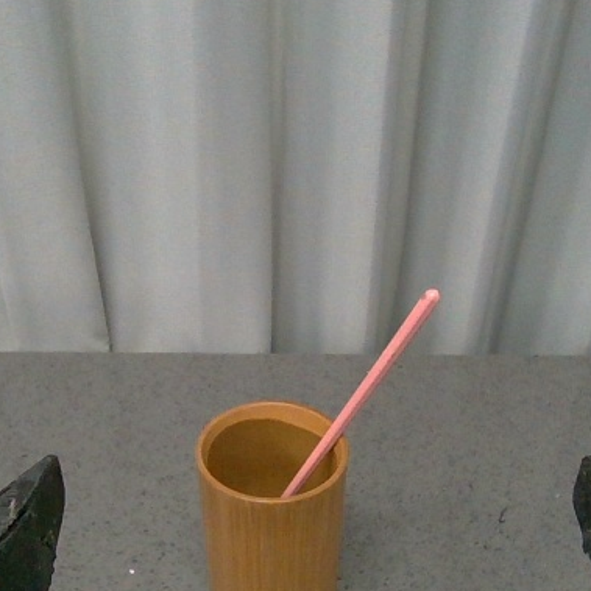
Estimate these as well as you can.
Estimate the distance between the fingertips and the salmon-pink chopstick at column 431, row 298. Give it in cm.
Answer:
22.1 cm.
